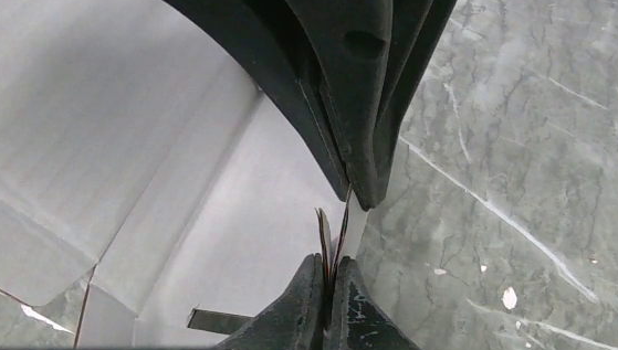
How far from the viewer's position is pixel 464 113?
0.733 feet

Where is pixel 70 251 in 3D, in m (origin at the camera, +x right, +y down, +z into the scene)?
(-0.077, 0.025, 0.160)

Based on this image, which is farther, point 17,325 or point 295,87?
point 17,325

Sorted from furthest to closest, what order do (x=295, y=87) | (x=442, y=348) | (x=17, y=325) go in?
(x=17, y=325) → (x=442, y=348) → (x=295, y=87)

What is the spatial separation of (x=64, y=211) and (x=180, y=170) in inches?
2.00

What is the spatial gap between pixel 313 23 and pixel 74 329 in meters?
0.17

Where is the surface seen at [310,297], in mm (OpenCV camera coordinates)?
(0, 27, 104)

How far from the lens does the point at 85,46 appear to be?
166 mm

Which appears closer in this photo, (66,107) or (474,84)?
(66,107)

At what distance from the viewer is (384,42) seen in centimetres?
9.6

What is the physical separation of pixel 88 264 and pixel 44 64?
65 millimetres

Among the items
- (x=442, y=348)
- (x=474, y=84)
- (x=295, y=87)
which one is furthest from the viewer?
(x=474, y=84)

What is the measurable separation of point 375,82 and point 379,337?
0.06m

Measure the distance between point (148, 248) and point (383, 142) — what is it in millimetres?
108

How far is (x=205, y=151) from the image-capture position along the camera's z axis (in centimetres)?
21.0

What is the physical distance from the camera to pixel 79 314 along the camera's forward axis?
20.2 centimetres

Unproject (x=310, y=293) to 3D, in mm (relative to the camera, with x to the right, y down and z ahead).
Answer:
(0, 27, 106)

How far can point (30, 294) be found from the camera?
0.15m

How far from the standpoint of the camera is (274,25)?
3.90 inches

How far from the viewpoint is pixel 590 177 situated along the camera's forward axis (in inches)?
7.73

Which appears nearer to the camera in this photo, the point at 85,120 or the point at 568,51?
the point at 85,120

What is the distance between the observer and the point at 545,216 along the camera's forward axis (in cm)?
19.0
